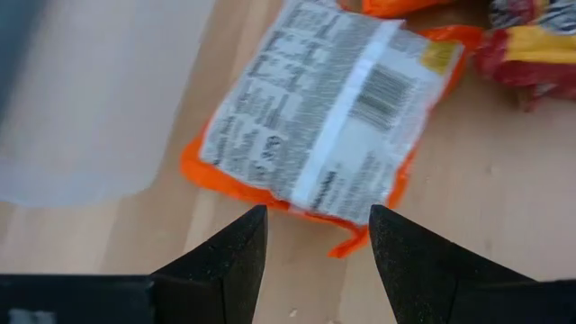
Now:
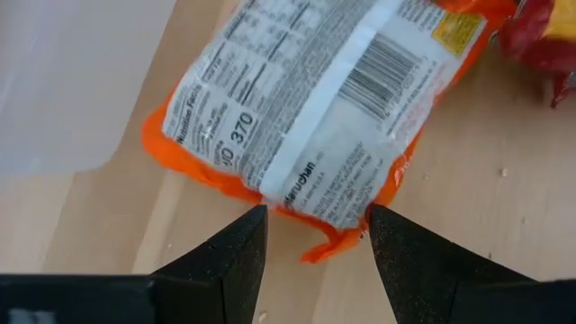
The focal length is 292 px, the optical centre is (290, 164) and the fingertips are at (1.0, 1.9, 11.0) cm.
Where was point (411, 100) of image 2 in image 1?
[408, 113]
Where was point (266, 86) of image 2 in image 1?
[289, 113]
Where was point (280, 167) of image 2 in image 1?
[306, 178]
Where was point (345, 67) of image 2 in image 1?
[351, 92]
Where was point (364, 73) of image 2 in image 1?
[369, 95]
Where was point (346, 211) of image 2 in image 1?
[365, 210]
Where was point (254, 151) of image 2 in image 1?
[283, 166]
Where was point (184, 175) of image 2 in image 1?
[221, 192]
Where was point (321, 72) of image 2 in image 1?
[333, 98]
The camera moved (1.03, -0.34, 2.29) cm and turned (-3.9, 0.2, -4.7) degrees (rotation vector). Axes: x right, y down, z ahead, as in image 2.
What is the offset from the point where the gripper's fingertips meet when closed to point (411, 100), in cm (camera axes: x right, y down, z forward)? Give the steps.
In image 1: (408, 113)
Lens distortion: small
With the camera's turn undone = (408, 113) rotated by (3.9, -0.2, 4.7) degrees = (413, 102)
Shift in x = 413 - 411 = 2 px, too small to triangulate
Depth by eye ≈ 10.4 cm
Right of the camera = (x - centre x) × depth / focal length = (411 - 290) × 10.4 / 292 = 4.3 cm
Down from the camera = (y - centre y) × depth / focal length = (100 - 164) × 10.4 / 292 = -2.3 cm
Offset = (right, down, depth) - fingertips = (4.3, -2.3, 10.4) - (1.0, 1.9, 11.0) = (3.3, -4.2, -0.6) cm
Would closing now pinch that exact spot? no
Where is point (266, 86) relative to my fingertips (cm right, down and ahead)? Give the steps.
In image 1: (289, 113)
Lens distortion: small
With the camera's turn undone = (289, 113) rotated by (3.9, -0.2, 4.7) degrees = (293, 92)
Shift in x = 293 - 266 = 27 px
Pixels from centre = 293 - 290 = 3 px
Depth = (focal length × move right - pixels from centre × move ahead) / shift = (292 × 1.03 - 3 × 2.29) / 27 = (300.76 - 6.87) / 27 = 293.89 / 27 = 10.9 cm
Right of the camera = (x - centre x) × depth / focal length = (266 - 290) × 10.9 / 292 = -0.9 cm
Down from the camera = (y - centre y) × depth / focal length = (86 - 164) × 10.9 / 292 = -2.9 cm
Offset = (right, down, depth) - fingertips = (-0.9, -2.9, 10.9) - (1.0, 1.9, 11.0) = (-1.9, -4.8, -0.1) cm
Would closing now pinch that exact spot? no
